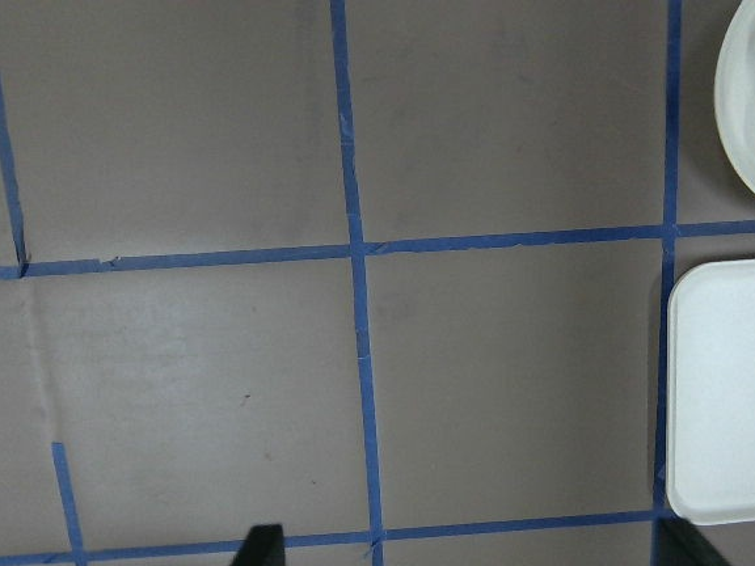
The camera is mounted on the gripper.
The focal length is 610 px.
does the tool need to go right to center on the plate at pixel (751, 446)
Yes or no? yes
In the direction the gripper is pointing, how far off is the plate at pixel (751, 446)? approximately 33.7 cm
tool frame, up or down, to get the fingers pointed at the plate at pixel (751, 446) down
